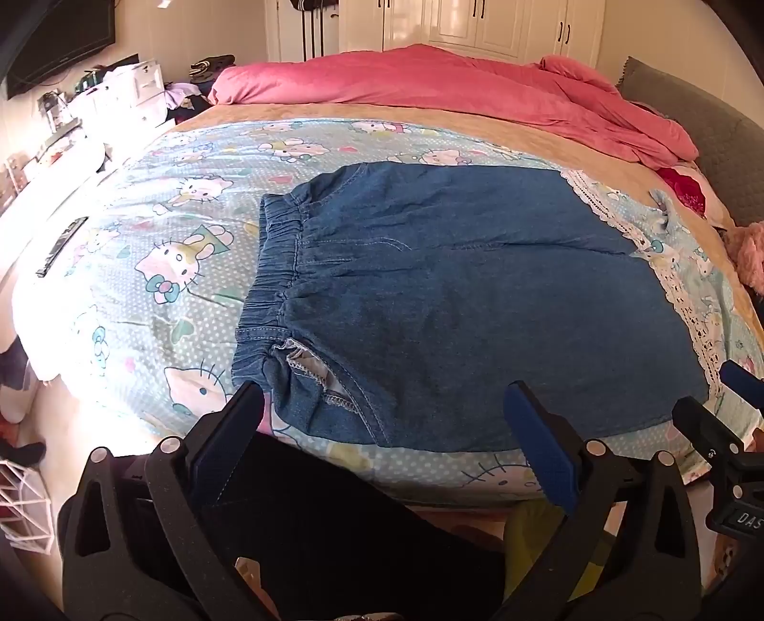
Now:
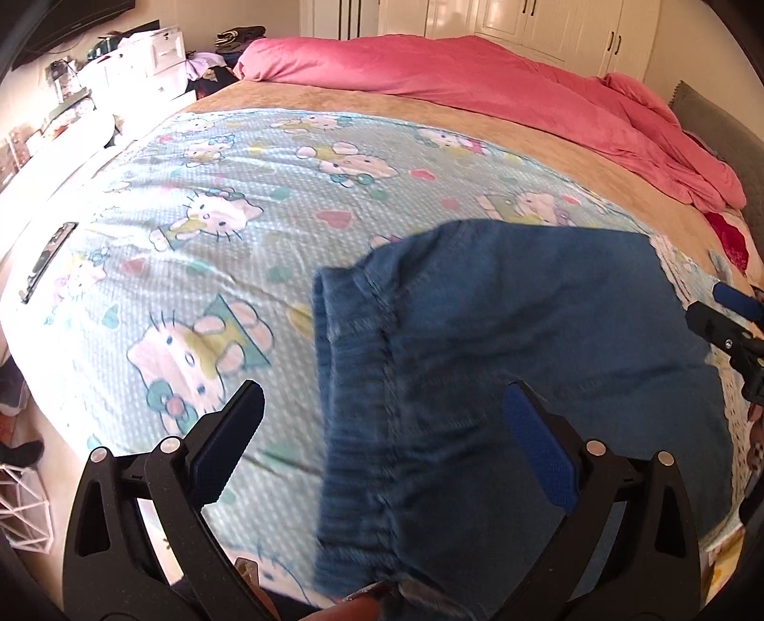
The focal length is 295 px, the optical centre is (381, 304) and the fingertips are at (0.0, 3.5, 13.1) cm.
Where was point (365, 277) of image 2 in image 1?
[290, 195]
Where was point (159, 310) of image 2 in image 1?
[161, 239]
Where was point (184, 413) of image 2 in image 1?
[170, 289]
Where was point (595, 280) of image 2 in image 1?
[484, 193]
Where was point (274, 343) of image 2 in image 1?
[233, 239]
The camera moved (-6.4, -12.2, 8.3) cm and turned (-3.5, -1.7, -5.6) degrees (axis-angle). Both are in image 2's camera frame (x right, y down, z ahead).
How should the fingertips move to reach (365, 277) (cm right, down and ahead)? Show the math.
Same point in image 1: (290, 195)
Lens distortion: too large to triangulate
Depth ≈ 19.7 cm
Right of the camera = (x − centre x) × depth ÷ focal length = (365 − 381) × 19.7 ÷ 295 = -1.1 cm
Down from the camera = (y − centre y) × depth ÷ focal length = (277 − 304) × 19.7 ÷ 295 = -1.8 cm
Offset = (right, down, depth) − fingertips = (-1.1, -1.8, 19.7) − (0.0, 3.5, 13.1) = (-1.1, -5.3, 6.6) cm
If I closed now, would that point be between the fingertips? no
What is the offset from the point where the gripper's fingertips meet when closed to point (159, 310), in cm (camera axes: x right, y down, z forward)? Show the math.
Same point in image 1: (161, 239)
Lens distortion: too large to triangulate
Depth ≈ 18.9 cm
Right of the camera ≈ -18.0 cm
Down from the camera ≈ 0.4 cm
Offset = (right, down, depth) − fingertips = (-18.0, 0.4, 18.9) − (0.0, 3.5, 13.1) = (-18.0, -3.1, 5.8) cm
If I closed now, would that point be between the fingertips? no
